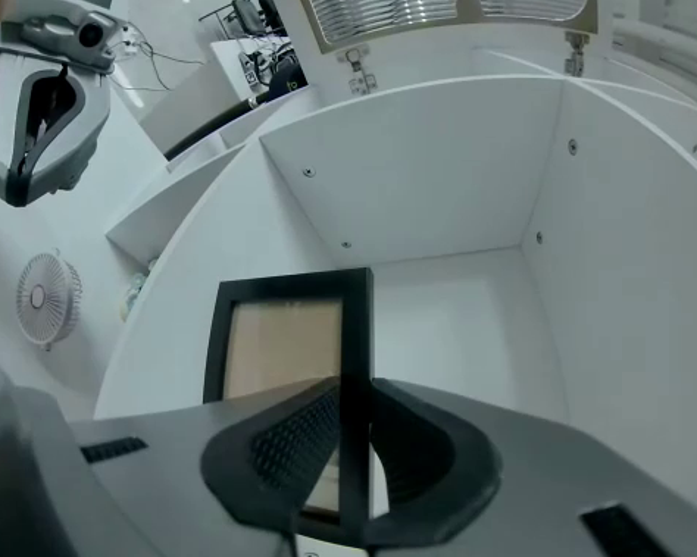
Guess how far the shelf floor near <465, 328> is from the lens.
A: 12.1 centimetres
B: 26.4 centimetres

B

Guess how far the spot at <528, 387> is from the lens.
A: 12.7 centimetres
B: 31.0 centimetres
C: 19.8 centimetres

C

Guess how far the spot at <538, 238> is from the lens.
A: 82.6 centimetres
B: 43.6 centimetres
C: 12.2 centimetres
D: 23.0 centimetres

D

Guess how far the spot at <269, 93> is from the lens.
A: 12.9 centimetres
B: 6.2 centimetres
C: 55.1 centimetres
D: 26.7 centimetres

C

